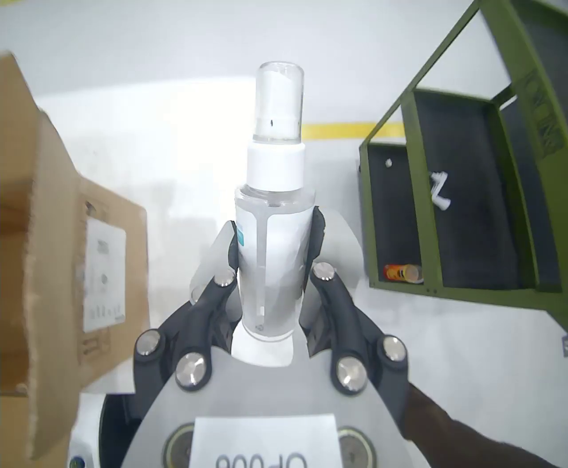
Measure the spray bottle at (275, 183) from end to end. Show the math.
Physical size ≈ 13.9 cm
Opposite edges: (275, 62), (275, 340)
Size in the image = 340 − 62 = 278 px
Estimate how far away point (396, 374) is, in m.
0.060
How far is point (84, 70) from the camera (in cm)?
113.5
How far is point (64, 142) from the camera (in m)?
0.404
